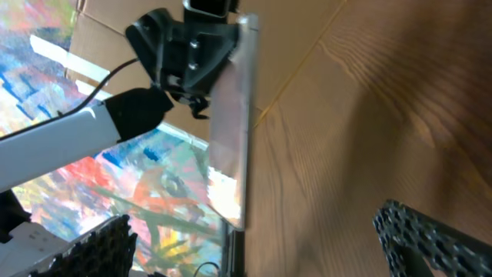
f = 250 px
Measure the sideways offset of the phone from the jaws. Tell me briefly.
0.9 centimetres left to line up with the phone.
